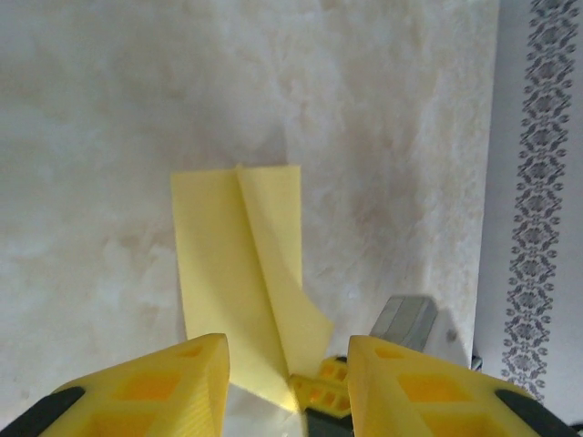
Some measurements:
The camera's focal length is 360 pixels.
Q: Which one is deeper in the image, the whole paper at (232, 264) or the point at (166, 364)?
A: The whole paper at (232, 264)
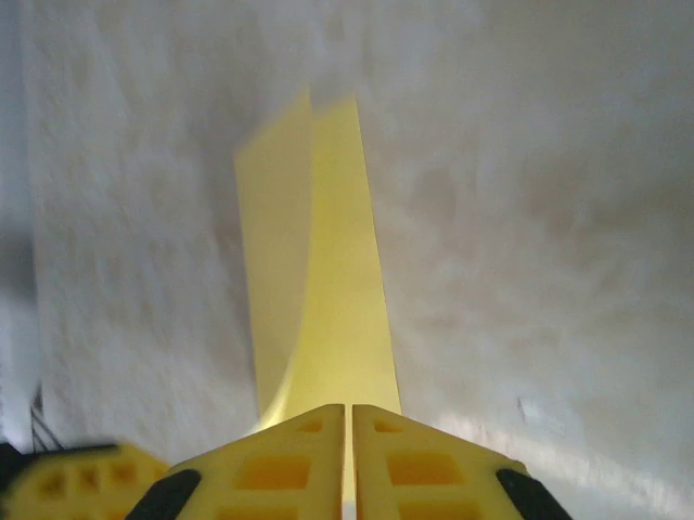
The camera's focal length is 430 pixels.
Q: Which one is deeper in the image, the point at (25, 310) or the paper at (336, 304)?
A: The point at (25, 310)
